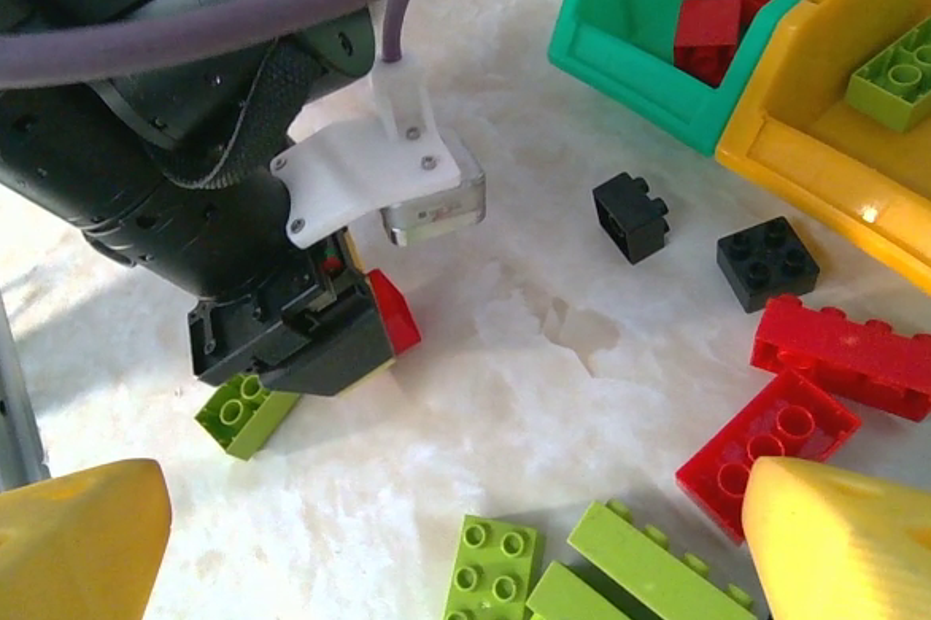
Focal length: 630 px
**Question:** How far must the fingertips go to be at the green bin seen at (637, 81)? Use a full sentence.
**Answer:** Measured at the fingertips, my distance to the green bin seen at (637, 81) is 279 millimeters.

